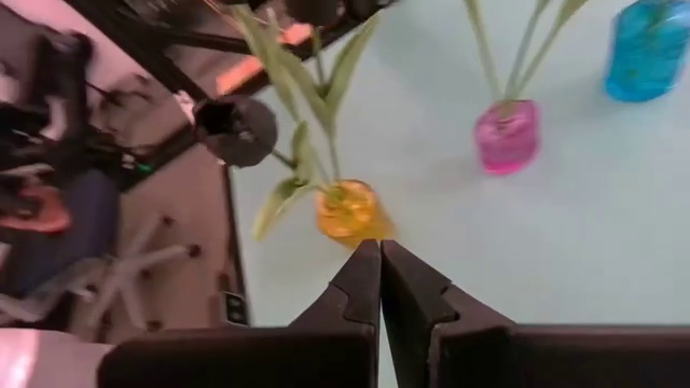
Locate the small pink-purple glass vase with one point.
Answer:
(507, 137)

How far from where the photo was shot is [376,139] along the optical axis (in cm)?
51.8

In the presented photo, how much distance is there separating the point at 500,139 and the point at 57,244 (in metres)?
1.71

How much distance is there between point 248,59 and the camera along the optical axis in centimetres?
78.8

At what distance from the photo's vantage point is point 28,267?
1.40 m

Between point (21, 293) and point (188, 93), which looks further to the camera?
point (21, 293)

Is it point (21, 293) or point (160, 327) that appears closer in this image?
point (21, 293)

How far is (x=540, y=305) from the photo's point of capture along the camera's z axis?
33.5 cm

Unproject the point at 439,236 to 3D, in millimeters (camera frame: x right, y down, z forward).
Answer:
(103, 48, 409)

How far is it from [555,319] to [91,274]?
167.1 cm

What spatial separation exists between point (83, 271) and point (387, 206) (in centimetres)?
146.2

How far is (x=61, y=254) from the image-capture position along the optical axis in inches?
52.83

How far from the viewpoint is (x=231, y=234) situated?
55.7 centimetres

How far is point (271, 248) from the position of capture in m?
0.51

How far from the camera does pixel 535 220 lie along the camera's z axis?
0.37 m

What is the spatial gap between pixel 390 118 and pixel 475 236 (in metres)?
0.23

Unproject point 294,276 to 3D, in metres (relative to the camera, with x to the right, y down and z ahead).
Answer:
(-0.076, 0.109, 0.469)

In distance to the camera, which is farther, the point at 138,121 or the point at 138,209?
the point at 138,121
